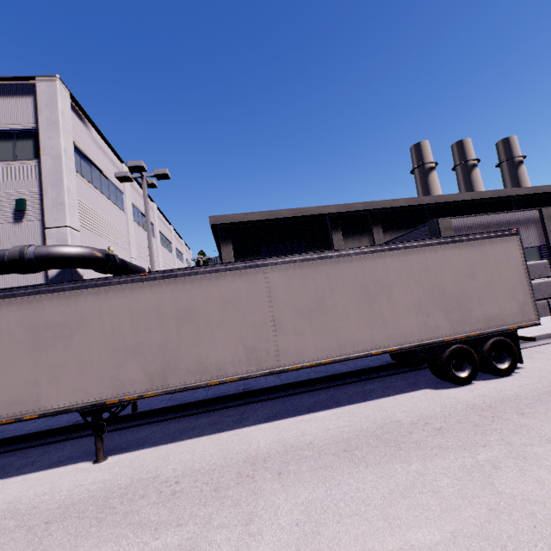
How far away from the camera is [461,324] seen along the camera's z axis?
7516 millimetres

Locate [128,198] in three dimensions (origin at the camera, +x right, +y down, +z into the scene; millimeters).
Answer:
(-11322, -5943, 21250)

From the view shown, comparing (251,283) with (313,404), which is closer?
(251,283)

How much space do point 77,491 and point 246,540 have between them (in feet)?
12.2

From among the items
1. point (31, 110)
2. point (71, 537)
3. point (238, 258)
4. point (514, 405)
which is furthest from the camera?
point (238, 258)

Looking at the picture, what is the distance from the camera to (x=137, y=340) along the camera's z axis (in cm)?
631

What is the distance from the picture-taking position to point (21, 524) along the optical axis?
14.5 feet

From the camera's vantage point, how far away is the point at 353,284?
7211 mm

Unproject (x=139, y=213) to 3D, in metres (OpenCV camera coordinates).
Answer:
(-12.14, -5.55, 24.50)

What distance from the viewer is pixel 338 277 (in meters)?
7.18

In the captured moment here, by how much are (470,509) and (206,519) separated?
11.6 ft

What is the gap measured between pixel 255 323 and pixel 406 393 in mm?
4579

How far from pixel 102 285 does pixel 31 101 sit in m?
13.5

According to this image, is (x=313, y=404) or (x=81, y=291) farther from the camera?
(x=313, y=404)

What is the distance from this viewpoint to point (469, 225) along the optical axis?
59.8 feet

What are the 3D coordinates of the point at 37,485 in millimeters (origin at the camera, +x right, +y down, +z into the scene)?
(-4766, 4197, 5516)

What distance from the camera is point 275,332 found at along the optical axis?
22.2 feet

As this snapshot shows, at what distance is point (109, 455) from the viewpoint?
6316 millimetres

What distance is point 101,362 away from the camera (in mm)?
6152

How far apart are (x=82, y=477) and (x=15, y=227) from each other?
12.2m

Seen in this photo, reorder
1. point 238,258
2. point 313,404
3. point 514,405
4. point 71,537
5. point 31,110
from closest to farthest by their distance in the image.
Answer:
point 71,537
point 514,405
point 313,404
point 31,110
point 238,258

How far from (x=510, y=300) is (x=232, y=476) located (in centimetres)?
847
